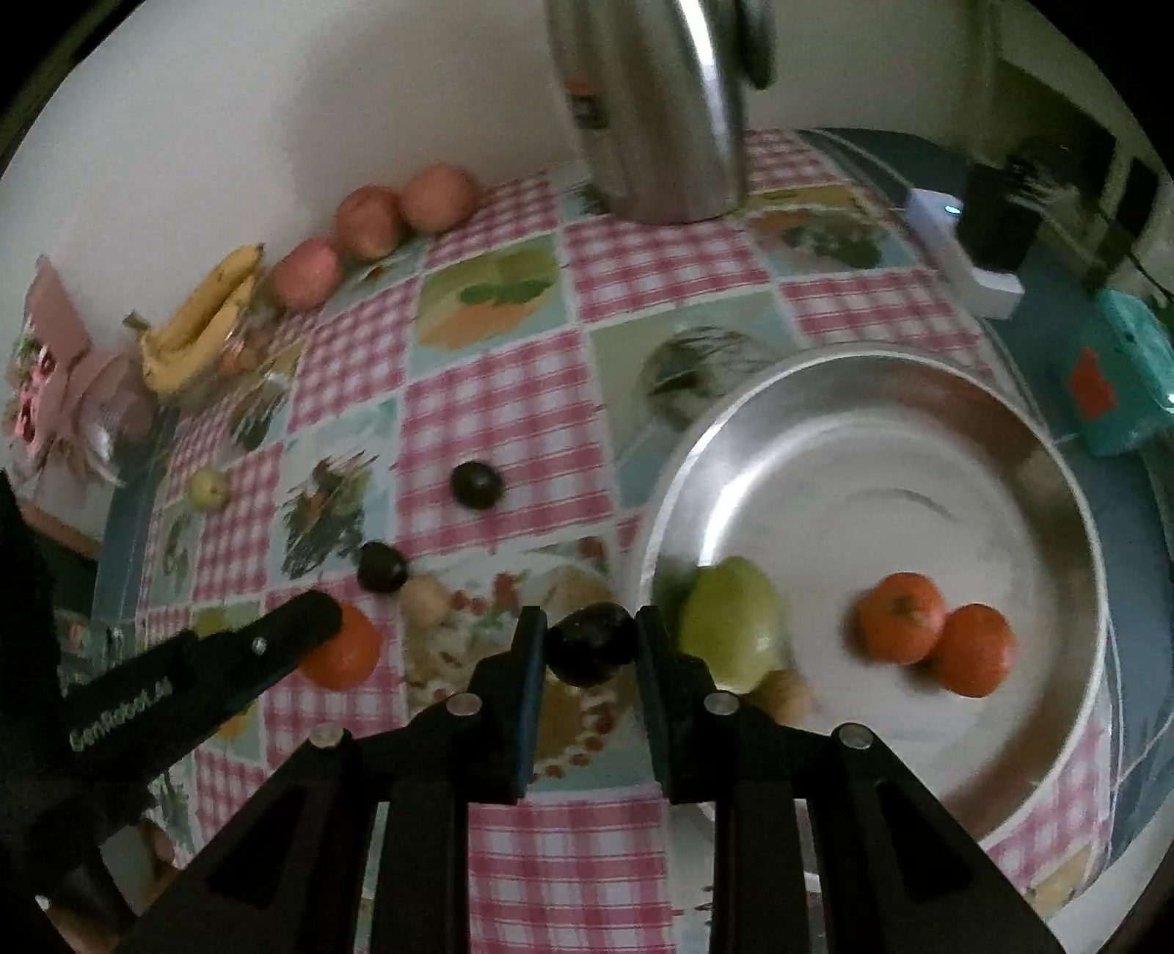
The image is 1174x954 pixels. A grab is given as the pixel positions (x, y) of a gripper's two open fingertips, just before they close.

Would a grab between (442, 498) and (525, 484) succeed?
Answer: Yes

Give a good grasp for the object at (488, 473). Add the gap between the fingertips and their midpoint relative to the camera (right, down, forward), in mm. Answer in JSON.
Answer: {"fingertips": [[453, 527], [512, 456]], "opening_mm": 47, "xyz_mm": [-52, -7, 223]}

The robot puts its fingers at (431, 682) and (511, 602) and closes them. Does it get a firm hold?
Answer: No

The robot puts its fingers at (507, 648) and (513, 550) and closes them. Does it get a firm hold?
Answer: No

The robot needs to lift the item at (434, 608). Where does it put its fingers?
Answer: [[422, 647], [445, 561]]

